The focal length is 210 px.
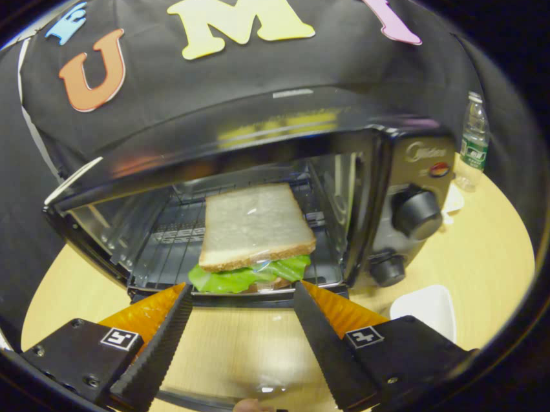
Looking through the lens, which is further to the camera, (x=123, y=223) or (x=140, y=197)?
(x=140, y=197)

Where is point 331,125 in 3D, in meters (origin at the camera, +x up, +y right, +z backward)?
(0.050, 0.033, -0.104)

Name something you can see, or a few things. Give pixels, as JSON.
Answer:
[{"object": "plastic bottle", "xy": [472, 141]}, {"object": "white dish", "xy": [424, 309]}, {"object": "wire rack", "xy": [159, 241]}]

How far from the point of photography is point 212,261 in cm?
20.8

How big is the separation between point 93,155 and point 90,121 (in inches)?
5.89

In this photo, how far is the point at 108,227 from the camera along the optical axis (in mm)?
191

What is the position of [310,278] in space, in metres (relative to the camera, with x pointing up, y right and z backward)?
(-0.085, 0.040, -0.204)

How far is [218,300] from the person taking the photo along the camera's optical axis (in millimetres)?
200

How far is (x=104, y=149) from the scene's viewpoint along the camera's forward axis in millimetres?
496

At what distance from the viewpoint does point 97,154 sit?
0.503 meters

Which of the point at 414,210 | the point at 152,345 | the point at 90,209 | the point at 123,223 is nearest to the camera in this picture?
the point at 152,345

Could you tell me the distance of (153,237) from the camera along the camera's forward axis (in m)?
0.271

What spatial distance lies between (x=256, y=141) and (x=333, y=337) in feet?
0.387

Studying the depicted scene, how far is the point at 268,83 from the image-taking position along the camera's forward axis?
1.469 ft

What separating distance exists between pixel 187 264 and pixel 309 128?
0.228 meters

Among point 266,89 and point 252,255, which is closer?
point 252,255

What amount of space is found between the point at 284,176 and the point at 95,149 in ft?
2.159

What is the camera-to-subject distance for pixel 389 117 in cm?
10.7
